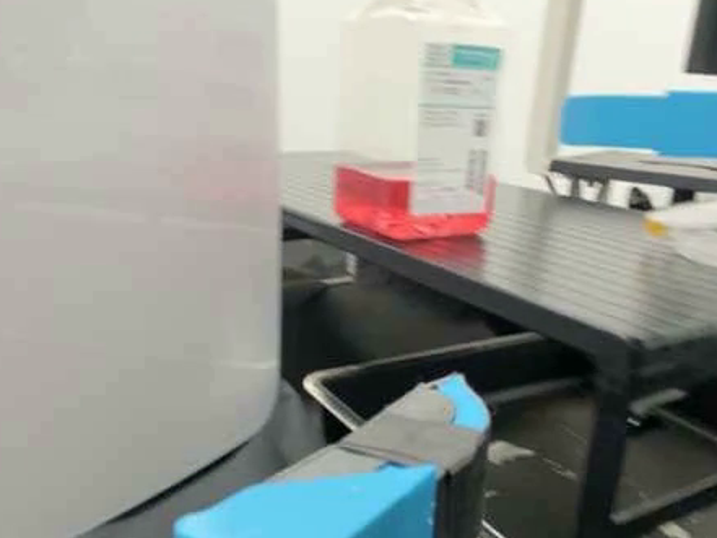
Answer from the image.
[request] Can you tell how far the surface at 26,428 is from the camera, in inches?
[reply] Approximately 12.8 in.
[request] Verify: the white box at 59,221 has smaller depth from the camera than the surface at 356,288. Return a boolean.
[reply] true
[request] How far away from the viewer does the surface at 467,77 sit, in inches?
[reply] The camera is 15.1 in from the surface at 467,77.
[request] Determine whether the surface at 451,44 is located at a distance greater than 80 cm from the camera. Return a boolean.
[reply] false
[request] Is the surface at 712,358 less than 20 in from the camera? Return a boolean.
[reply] true
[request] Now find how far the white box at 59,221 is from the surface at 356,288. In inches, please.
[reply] My estimate is 20.8 in.
